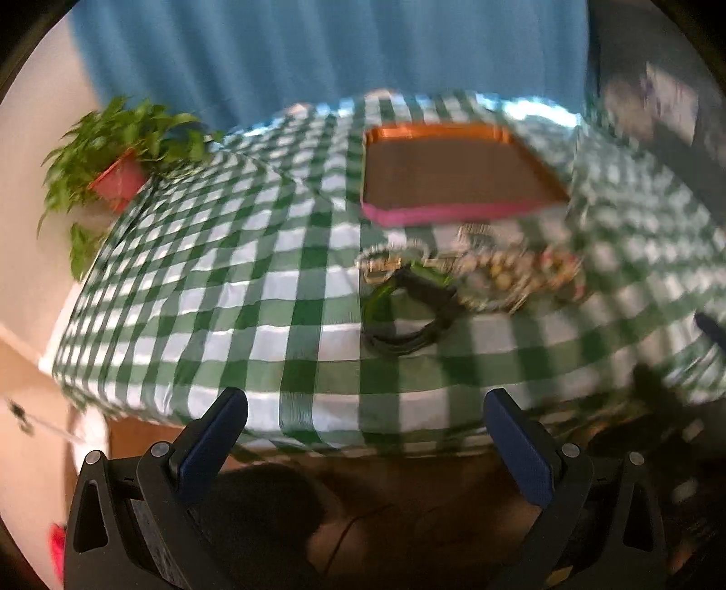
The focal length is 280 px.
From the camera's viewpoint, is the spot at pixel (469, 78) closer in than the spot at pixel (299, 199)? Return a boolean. false
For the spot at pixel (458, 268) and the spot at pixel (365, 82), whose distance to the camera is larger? the spot at pixel (365, 82)
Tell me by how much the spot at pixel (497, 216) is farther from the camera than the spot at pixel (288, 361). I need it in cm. roughly 4.4 centimetres
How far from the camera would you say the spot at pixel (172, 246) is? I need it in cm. roughly 33.8 centimetres
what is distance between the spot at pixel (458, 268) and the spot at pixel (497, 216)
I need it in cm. roughly 8.8 centimetres
